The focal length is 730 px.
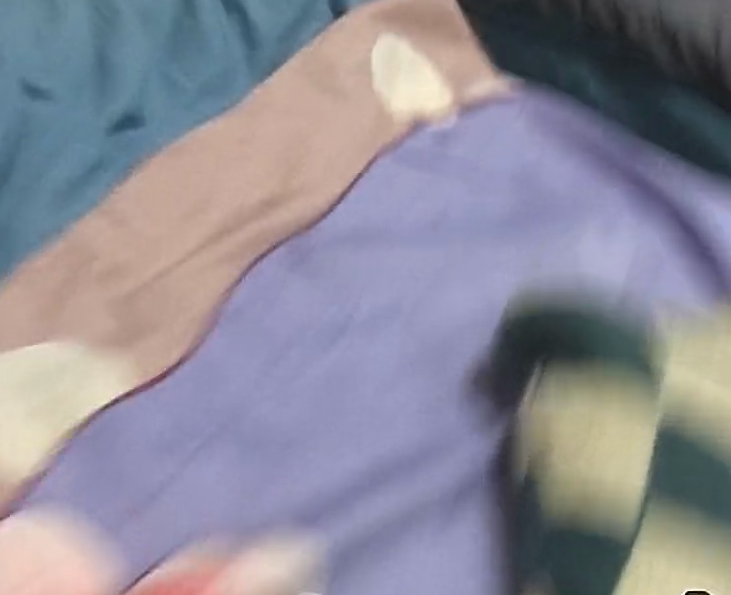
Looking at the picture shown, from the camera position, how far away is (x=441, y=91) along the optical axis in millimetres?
474

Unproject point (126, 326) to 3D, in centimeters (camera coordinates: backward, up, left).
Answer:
(-29.4, -0.9, 10.0)

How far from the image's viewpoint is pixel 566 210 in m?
0.39

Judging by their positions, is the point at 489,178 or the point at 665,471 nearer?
the point at 665,471

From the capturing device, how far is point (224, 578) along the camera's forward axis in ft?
0.69

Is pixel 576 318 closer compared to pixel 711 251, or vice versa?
pixel 576 318

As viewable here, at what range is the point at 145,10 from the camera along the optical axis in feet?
1.40

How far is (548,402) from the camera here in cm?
23.9

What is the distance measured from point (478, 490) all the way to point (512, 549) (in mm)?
26

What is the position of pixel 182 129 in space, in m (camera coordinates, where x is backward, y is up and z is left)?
(-0.386, 0.093, 0.101)

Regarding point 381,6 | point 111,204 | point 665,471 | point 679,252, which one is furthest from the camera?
point 381,6

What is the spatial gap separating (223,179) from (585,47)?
749mm

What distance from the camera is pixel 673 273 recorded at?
14.31 inches

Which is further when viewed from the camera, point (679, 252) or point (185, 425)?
point (679, 252)

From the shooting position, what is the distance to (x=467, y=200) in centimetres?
38.5

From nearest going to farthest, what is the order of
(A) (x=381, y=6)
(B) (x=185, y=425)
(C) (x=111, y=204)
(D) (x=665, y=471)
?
1. (D) (x=665, y=471)
2. (B) (x=185, y=425)
3. (C) (x=111, y=204)
4. (A) (x=381, y=6)

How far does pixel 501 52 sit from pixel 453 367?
33.84 inches

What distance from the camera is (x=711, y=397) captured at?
0.26 metres

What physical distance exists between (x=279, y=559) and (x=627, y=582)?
108mm

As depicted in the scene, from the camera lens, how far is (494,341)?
30.4 centimetres

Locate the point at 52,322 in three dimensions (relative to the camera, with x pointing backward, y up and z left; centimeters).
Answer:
(-28.4, -0.6, 13.0)

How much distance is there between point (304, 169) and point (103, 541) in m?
0.22

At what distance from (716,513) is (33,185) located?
0.32m
